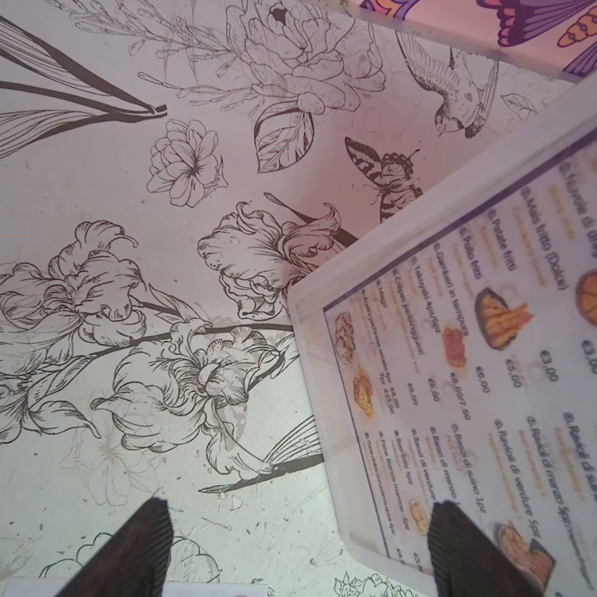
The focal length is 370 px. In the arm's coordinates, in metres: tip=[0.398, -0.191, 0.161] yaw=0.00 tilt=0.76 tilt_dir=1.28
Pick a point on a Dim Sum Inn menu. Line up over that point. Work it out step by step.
Dim Sum Inn menu: at (588, 362)
Spot straight below the gripper: (242, 459)
Error right in the picture ≈ 0.086 m
Error up in the picture ≈ 0.039 m
Picture right, in the arm's axes = (cos(yaw), sin(yaw)) = (cos(0.00), sin(0.00)) = (1.000, 0.000)
Picture up, in the arm's axes = (-sin(yaw), cos(yaw)) = (0.000, 1.000)
Move = error right × picture right + error up × picture up = 0.086 × (1.000, 0.000) + 0.039 × (0.000, 1.000) = (0.086, 0.039) m
Target = tip + move = (0.398, -0.191) + (0.086, 0.039) = (0.484, -0.152) m
Distance to move = √(0.086² + 0.039²) = 0.094 m
Lined up to begin with (within 0.02 m)? 0.094 ≥ 0.02, so no
